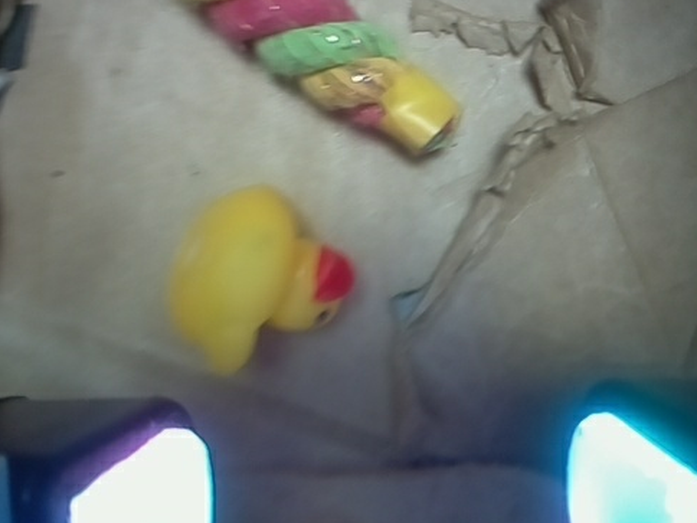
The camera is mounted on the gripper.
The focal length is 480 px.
Input: How much farther away does the point at [114, 285] sit than the duck near [252, 278]?
Output: about 22mm
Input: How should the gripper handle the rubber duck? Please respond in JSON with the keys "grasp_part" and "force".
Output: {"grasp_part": "body", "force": "gentle"}
Input: depth from camera for the point at [259, 395]
Output: about 106mm
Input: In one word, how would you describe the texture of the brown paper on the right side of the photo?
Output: Wrinkled
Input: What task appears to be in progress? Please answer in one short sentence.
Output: The gripper appears to be approaching a small toy in order to pick it up.
